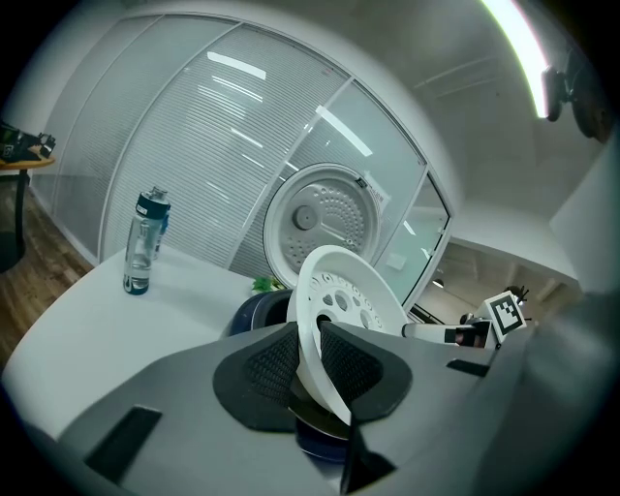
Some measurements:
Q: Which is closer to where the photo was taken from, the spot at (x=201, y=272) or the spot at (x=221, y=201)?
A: Pretty sure it's the spot at (x=201, y=272).
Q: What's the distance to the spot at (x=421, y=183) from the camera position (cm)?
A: About 119.1 centimetres.
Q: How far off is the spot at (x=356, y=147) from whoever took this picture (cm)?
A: That's 94.2 centimetres.
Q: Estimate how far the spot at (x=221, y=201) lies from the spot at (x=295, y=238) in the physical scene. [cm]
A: Somewhere around 78.8 centimetres.
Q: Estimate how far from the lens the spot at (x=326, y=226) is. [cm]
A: Somewhere near 28.7 centimetres.
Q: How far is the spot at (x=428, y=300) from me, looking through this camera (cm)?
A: The depth is 370.5 centimetres.
